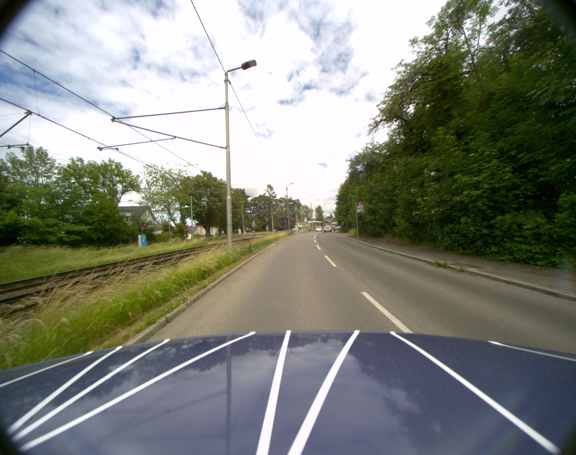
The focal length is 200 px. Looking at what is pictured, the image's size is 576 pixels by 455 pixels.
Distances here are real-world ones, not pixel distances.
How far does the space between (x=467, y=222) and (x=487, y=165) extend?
2.12 m

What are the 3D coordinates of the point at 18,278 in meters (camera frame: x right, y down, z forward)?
(-15.21, 2.70, 11.36)

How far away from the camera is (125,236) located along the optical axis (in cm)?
3650

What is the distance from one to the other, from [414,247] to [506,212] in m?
5.35

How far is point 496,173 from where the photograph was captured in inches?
269

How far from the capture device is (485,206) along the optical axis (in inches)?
271

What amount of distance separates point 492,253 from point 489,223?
1106 millimetres

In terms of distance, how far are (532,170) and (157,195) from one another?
30060 mm

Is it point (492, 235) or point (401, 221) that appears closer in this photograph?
point (492, 235)

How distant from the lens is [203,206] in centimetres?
3922

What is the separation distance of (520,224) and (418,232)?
5428 millimetres

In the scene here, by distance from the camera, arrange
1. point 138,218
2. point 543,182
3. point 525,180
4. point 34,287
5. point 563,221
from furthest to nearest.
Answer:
point 138,218 > point 34,287 > point 525,180 > point 543,182 > point 563,221

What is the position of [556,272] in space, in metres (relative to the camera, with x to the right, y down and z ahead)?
(7.34, 1.16, 5.56)

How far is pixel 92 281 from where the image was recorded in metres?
8.36

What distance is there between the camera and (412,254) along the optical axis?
9.87 metres

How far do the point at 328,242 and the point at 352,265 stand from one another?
11075 mm

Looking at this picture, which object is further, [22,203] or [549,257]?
[22,203]

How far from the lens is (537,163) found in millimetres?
5855

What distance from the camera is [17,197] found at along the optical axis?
23.7m

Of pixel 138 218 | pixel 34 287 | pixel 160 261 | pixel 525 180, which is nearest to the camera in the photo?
pixel 525 180

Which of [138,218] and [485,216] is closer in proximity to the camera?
[485,216]

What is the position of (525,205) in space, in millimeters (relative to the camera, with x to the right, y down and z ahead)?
(7502, -763, 6408)

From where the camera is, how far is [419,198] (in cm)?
1040
